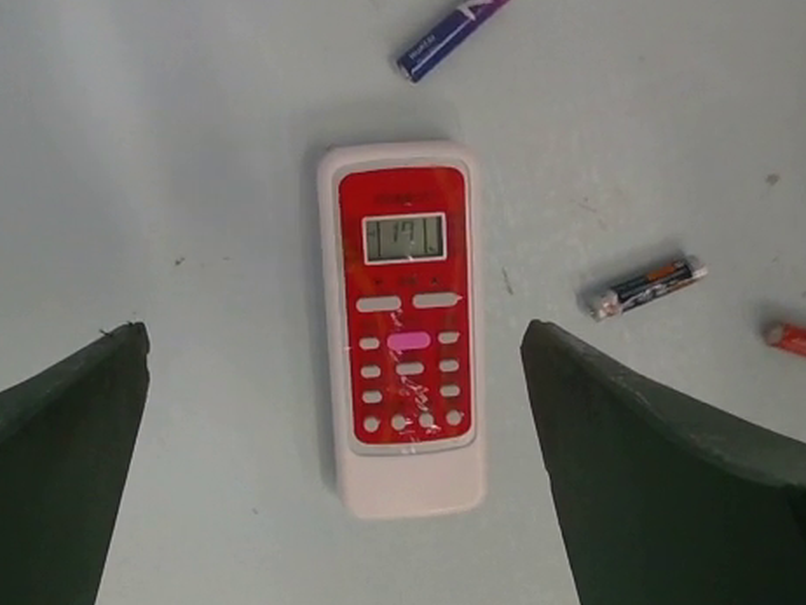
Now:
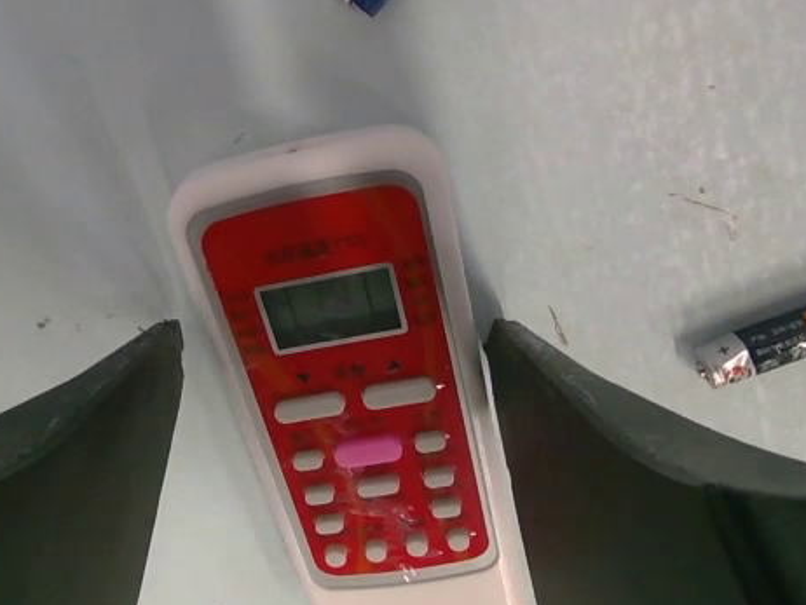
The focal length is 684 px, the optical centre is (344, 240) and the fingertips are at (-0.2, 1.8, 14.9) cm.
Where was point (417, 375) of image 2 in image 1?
[447, 289]
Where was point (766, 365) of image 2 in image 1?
[627, 306]
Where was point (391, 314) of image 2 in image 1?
[437, 246]
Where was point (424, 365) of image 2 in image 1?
[452, 282]
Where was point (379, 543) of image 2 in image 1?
[402, 414]
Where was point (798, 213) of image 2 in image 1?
[639, 217]
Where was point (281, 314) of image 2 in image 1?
[372, 239]
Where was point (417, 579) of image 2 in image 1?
[420, 451]
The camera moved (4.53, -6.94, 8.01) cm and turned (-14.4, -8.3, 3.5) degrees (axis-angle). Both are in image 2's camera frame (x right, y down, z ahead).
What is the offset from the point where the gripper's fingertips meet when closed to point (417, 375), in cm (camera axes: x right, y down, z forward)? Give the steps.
Match in image 1: (447, 289)
Lens distortion: small
Without the rotation = (447, 289) rotated by (14.4, 8.3, -3.5) degrees = (552, 104)
Disparity in y = 104 - 375 = -271 px
Pixels from centre = 104 - 240 = -136 px
Depth = (focal length * move down - pixels from centre * move ahead) / disparity = (684 * (-6.94) - (-136) * 8.01) / (-271) = (-4746.96 - (-1089.36)) / (-271) = -3657.6 / (-271) = 13.5 cm
Right of the camera = (x - centre x) * depth / focal length = (417 - 344) * 13.5 / 684 = 1.4 cm
Down from the camera = (y - centre y) * depth / focal length = (375 - 240) * 13.5 / 684 = 2.7 cm
Offset = (right, down, depth) - fingertips = (1.4, 2.7, 13.5) - (-0.2, 1.8, 14.9) = (1.6, 0.9, -1.4) cm
If I closed now, would that point be between the fingertips? yes
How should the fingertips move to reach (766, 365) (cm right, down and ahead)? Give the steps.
Match in image 1: (627, 306)
Lens distortion: small
Without the rotation = (627, 306) rotated by (14.4, 8.3, -3.5) degrees = (754, 109)
Disparity in y = 109 - 365 = -256 px
Pixels from centre = 109 - 240 = -131 px
Depth = (focal length * move down - pixels from centre * move ahead) / disparity = (684 * (-6.94) - (-131) * 8.01) / (-256) = (-4746.96 - (-1049.31)) / (-256) = -3697.65 / (-256) = 14.4 cm
Right of the camera ≈ 9.0 cm
Down from the camera ≈ 2.7 cm
Offset = (right, down, depth) - fingertips = (9.0, 2.7, 14.4) - (-0.2, 1.8, 14.9) = (9.2, 0.9, -0.5) cm
If I closed now, would that point be between the fingertips? no
